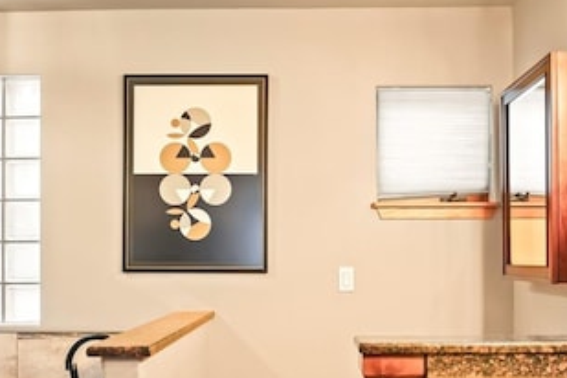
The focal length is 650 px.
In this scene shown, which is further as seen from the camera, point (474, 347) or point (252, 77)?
point (252, 77)

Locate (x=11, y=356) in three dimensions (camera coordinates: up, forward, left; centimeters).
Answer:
(-84, 318, 135)

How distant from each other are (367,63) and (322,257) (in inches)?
39.5

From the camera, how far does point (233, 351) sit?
125 inches

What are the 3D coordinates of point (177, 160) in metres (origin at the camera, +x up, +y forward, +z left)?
(0.14, 3.31, 0.54)

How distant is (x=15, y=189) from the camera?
11.2 feet

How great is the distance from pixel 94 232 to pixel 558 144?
2196 mm

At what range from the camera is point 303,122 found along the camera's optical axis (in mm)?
3302

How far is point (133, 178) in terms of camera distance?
10.8 ft

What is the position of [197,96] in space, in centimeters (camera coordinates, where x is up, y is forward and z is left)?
(46, 335, 43)

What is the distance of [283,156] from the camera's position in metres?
3.28

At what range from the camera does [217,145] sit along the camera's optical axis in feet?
10.9

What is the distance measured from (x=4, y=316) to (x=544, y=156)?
2.73 metres

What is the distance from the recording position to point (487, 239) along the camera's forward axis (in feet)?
10.5

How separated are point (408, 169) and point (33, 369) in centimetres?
213

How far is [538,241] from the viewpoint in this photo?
2.56 metres

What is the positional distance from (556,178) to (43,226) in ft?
7.93

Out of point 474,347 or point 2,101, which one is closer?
point 474,347

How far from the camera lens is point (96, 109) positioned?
3.36 metres

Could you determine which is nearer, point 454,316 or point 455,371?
point 455,371

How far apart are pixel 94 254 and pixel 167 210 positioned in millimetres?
434
